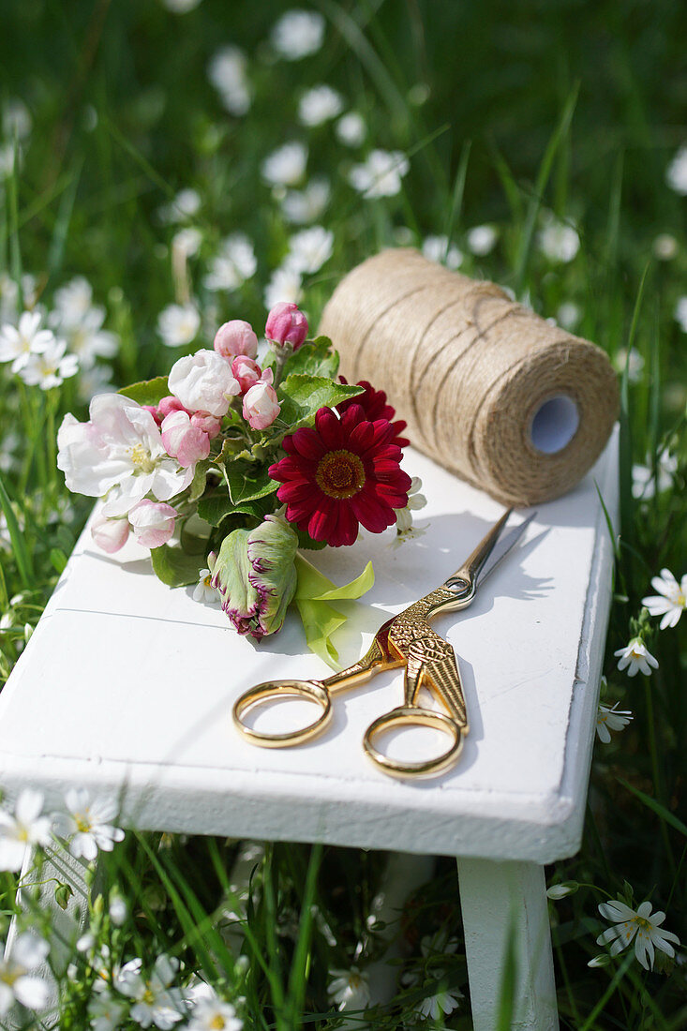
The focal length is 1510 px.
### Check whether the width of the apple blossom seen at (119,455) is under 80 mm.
yep

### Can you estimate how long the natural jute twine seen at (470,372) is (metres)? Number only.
0.106

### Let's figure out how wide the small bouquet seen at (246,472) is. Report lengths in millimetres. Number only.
109

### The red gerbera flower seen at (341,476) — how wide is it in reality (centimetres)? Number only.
4.1

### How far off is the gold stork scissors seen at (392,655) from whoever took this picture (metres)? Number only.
0.423

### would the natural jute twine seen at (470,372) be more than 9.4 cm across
nope

